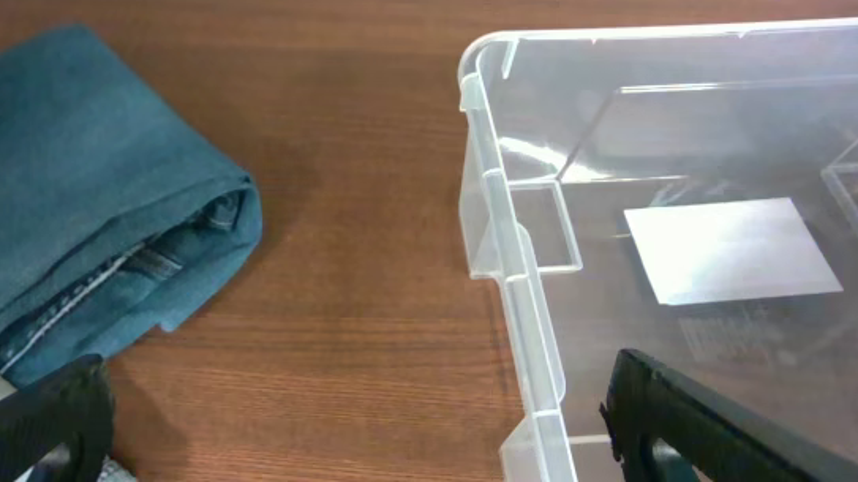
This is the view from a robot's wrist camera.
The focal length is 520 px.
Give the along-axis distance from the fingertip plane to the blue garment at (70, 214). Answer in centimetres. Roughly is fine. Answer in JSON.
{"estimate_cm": 20}
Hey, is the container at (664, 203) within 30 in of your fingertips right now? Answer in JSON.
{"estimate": true}
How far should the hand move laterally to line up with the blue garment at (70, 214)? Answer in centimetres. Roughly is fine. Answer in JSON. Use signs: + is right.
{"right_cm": -17}
